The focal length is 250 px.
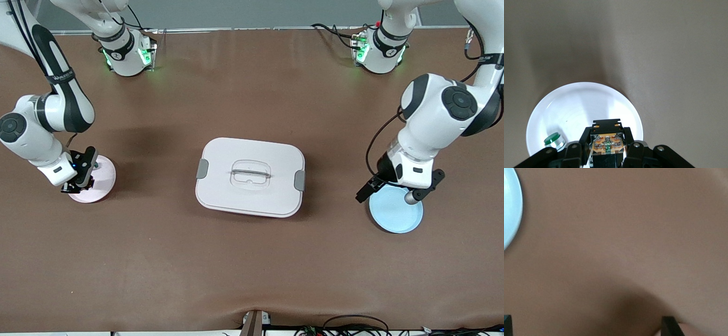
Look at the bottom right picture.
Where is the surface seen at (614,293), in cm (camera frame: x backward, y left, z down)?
(-40.6, 0.3, 6.5)

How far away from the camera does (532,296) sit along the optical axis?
370mm

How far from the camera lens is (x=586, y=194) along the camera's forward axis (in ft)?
1.226

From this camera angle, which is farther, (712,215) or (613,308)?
(712,215)

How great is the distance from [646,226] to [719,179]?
0.157 m

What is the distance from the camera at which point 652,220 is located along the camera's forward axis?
16.15 inches

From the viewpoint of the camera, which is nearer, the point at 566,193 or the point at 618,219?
the point at 566,193

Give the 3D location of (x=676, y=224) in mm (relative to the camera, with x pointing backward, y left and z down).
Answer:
(-423, -100, -45)

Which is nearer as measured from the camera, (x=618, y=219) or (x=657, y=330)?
(x=618, y=219)

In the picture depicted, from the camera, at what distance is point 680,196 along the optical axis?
41.9 cm

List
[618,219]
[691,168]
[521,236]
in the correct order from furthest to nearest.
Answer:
[691,168]
[618,219]
[521,236]

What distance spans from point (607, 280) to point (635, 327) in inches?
3.67

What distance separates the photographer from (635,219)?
401 millimetres

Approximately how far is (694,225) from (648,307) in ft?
0.517

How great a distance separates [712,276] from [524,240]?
0.322 metres

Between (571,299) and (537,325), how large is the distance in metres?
0.063

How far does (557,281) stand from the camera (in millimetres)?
378

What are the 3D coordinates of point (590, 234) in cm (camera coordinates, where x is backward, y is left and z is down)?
(-38.3, 4.0, -2.7)

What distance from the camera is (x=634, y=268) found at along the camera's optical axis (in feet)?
1.348

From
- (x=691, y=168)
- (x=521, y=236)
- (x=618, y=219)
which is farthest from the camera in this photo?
(x=691, y=168)

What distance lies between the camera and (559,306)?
38.4 centimetres

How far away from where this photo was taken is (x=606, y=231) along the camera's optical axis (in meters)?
0.390

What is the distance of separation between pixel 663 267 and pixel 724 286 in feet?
0.419
